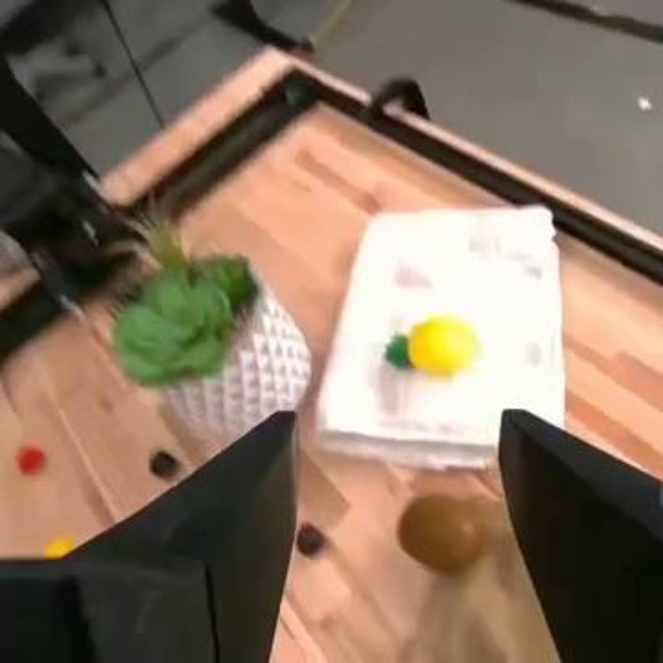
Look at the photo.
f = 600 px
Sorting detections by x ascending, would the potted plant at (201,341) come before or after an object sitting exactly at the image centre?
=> Before
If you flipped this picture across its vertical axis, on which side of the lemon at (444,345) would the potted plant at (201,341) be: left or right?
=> Right
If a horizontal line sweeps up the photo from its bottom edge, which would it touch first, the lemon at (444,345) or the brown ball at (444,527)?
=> The brown ball
